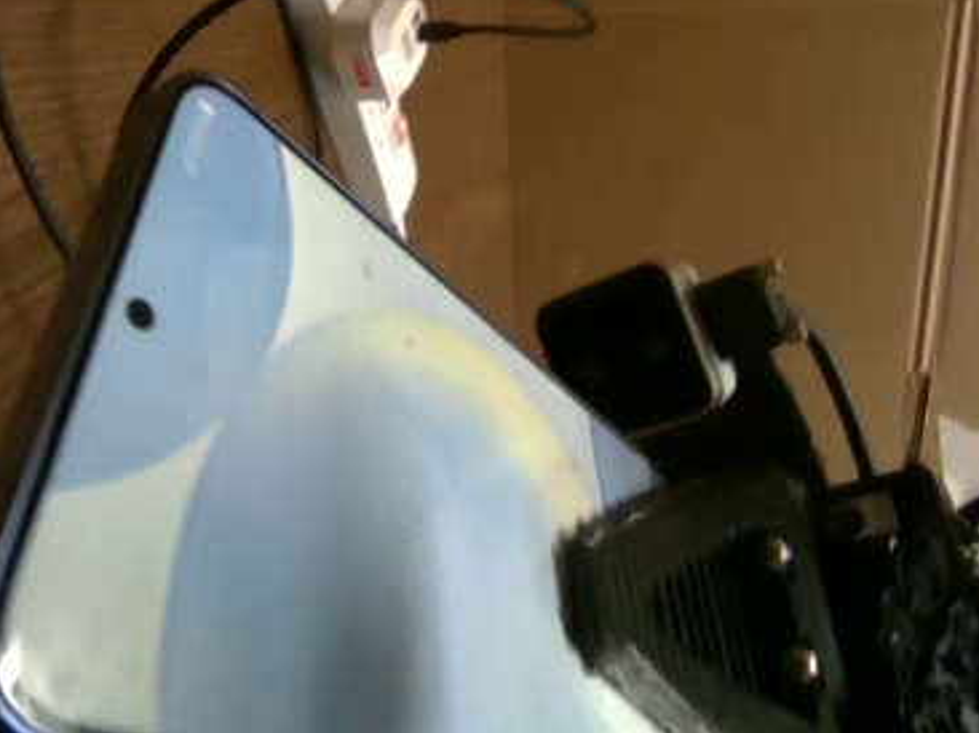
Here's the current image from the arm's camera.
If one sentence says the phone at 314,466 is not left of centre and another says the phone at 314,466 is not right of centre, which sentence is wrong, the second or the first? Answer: the first
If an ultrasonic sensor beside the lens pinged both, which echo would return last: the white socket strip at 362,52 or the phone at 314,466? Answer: the white socket strip
